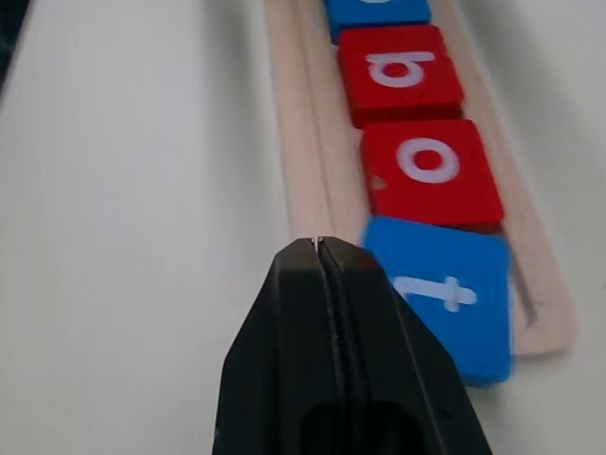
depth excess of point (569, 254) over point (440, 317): 0.030 metres
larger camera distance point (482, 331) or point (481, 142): point (481, 142)
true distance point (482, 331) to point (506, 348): 0.005 metres
